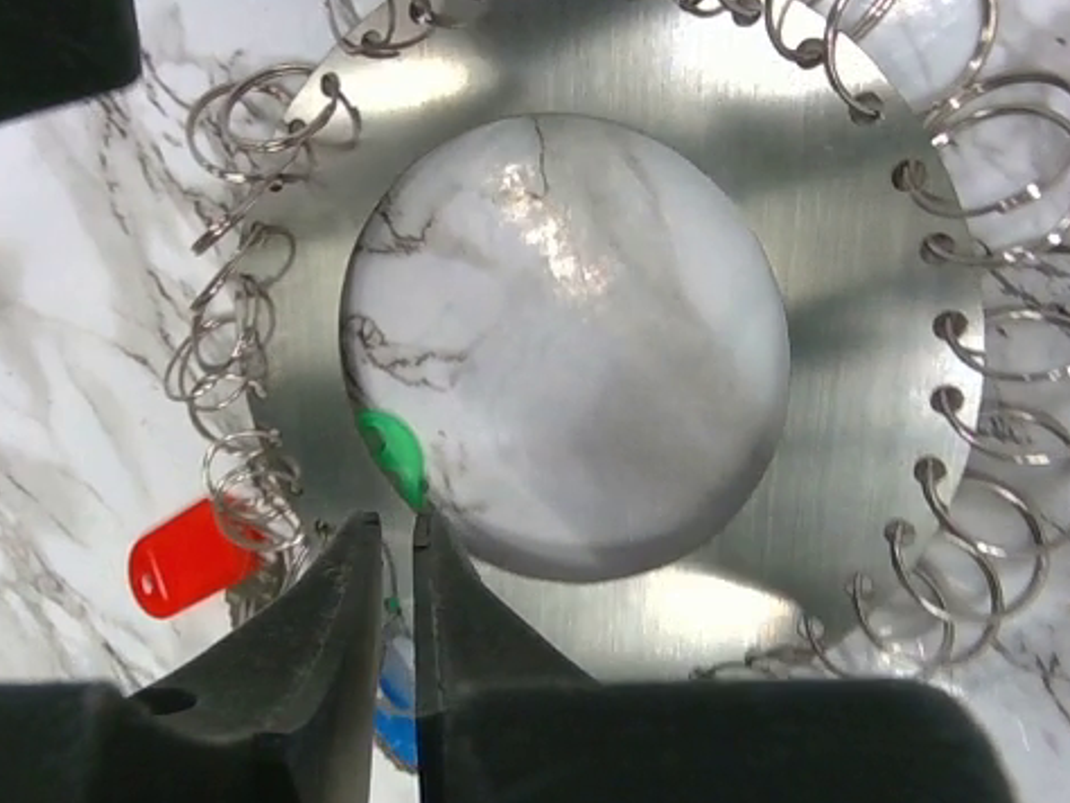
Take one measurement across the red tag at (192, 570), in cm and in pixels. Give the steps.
True span ≈ 2.1 cm
Endpoints: (165, 525), (208, 596)
Apparent span = sqrt((208 - 165)^2 + (596 - 525)^2) = 83 px
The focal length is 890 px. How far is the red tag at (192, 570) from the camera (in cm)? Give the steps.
Distance from the camera = focal length * true span / apparent span = 890 * 2.1 / 83 = 22.5 cm
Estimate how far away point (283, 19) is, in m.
0.171
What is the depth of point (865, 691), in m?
0.034
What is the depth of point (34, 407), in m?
0.239
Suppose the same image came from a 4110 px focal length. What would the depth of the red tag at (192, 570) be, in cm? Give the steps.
Distance from the camera = focal length * true span / apparent span = 4110 * 2.1 / 83 = 104.0 cm
